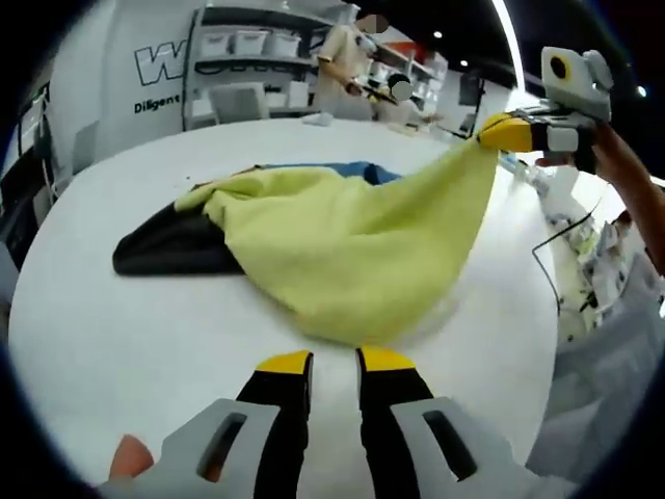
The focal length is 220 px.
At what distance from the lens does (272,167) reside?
1.233ft

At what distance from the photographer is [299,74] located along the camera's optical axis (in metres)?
2.202

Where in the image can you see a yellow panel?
[343, 239]

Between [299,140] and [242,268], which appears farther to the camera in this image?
[299,140]

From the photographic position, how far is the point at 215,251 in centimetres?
17.8

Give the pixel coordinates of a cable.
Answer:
(540,264)

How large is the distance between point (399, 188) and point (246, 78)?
274.8 cm

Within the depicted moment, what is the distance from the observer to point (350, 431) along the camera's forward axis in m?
0.101

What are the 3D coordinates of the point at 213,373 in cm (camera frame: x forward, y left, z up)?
(11.4, 8.4, -8.4)

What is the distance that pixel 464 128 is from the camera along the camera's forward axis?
1.631 meters

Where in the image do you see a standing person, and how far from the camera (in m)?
[348,62], 0.996 m

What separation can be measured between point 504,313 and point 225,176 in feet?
1.507

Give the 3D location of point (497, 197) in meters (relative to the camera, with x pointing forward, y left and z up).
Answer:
(0.546, -0.500, 0.162)

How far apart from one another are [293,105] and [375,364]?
8.096 ft

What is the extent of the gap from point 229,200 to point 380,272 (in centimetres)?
15.9

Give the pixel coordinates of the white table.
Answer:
(92,332)

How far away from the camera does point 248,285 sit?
0.584 feet

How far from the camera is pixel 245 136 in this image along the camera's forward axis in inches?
22.54

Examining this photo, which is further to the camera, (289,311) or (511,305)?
(511,305)

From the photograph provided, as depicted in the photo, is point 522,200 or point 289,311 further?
point 522,200

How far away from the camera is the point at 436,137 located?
1354 mm
